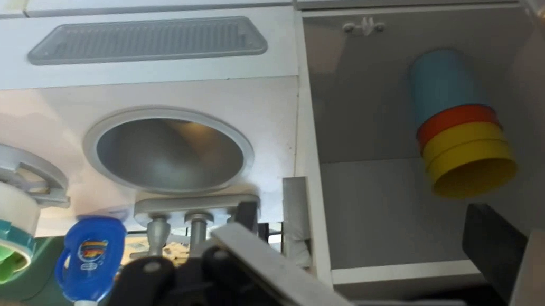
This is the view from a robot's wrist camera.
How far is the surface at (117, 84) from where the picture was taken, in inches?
The surface at (117, 84) sits about 12.0 inches away.

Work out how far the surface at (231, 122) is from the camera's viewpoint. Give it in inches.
About 13.7 inches.

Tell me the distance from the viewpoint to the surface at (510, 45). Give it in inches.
15.5 inches or so.

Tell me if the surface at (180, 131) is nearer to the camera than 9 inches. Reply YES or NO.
NO.

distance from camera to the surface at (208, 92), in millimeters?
The depth is 314 millimeters.

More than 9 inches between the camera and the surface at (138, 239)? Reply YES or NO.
YES.

